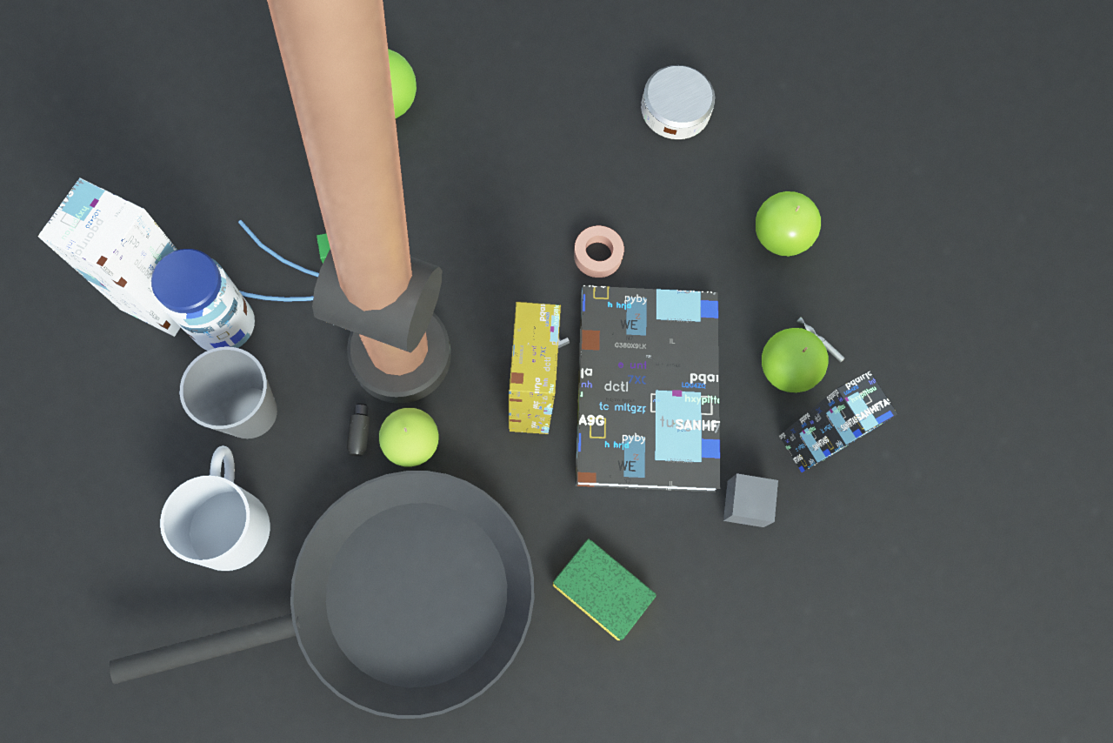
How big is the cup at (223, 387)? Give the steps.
Real size ≈ 9.3 cm
Opposite edges: (183, 375), (275, 404)
Apparent size = √((275 - 183)² + (404 - 375)²) = 96 px
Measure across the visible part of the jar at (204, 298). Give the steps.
Real size ≈ 6.7 cm
Opposite edges: (178, 325), (227, 276)
Apparent size = √((227 - 178)² + (325 - 276)²) = 69 px
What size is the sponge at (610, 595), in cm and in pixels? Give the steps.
Real size ≈ 9.0 cm
Opposite edges: (570, 561), (638, 618)
Apparent size = √((638 - 570)² + (618 - 561)²) = 89 px
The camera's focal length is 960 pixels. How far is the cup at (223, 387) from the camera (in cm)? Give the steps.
Distance from the camera = focal length · real size / apparent size = 960 · 9.3 / 96 = 93.0 cm
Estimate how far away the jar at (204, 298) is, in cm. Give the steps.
Distance from the camera = focal length · real size / apparent size = 960 · 6.7 / 69 = 93.2 cm
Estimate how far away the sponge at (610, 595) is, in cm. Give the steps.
Distance from the camera = focal length · real size / apparent size = 960 · 9.0 / 89 = 97.1 cm
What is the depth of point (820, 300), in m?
1.107
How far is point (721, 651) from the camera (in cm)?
99.0
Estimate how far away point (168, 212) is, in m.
1.100
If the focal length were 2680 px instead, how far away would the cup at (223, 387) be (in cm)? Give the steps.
Distance from the camera = focal length · real size / apparent size = 2680 · 9.3 / 96 = 259.6 cm
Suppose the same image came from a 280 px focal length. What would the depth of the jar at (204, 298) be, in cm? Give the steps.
Distance from the camera = focal length · real size / apparent size = 280 · 6.7 / 69 = 27.2 cm
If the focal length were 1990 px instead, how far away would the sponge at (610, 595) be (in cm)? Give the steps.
Distance from the camera = focal length · real size / apparent size = 1990 · 9.0 / 89 = 201.2 cm
